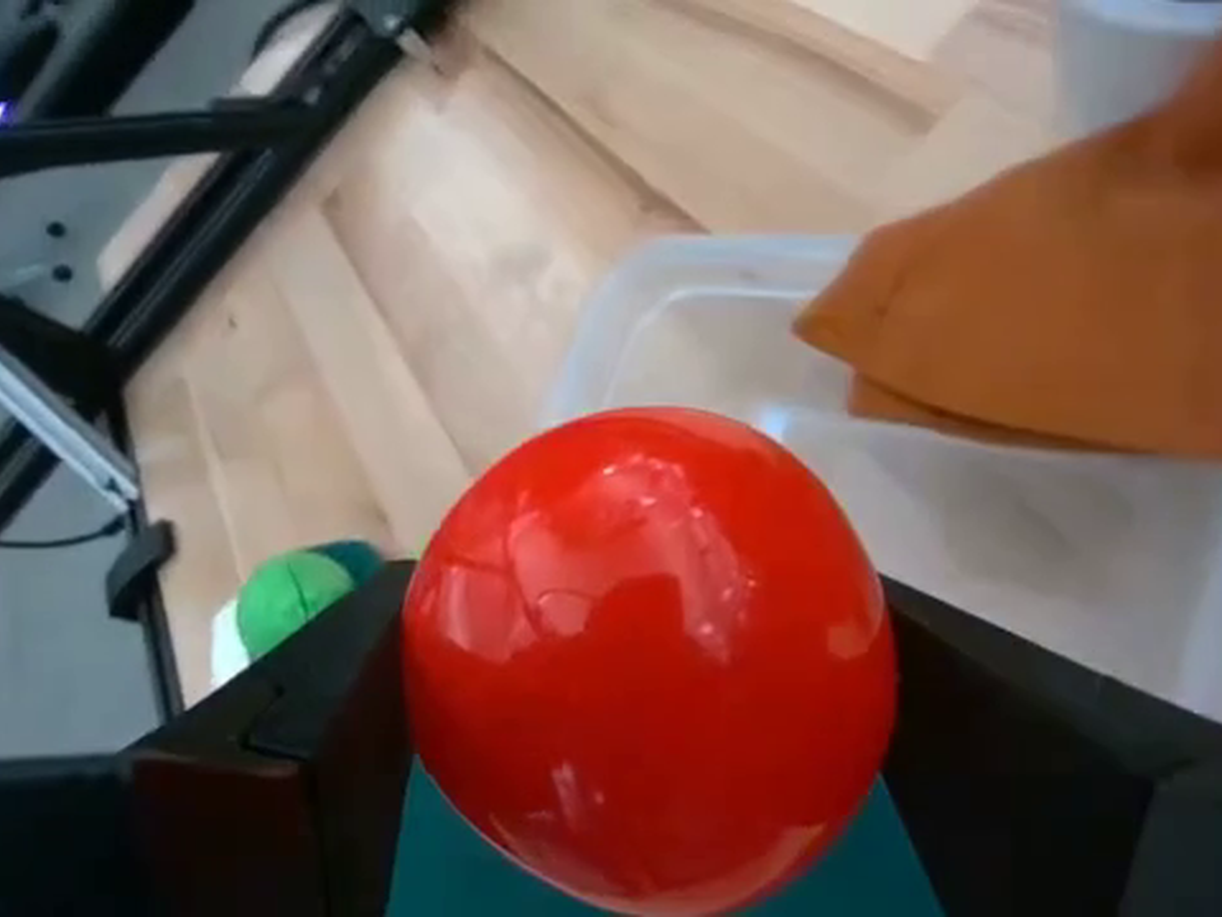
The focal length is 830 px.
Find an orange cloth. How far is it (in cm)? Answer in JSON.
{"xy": [1136, 281], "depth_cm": 16.0}
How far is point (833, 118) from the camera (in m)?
0.32
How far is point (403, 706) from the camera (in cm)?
8.5
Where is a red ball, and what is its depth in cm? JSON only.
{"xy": [640, 650], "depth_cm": 7.7}
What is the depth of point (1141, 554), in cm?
21.1
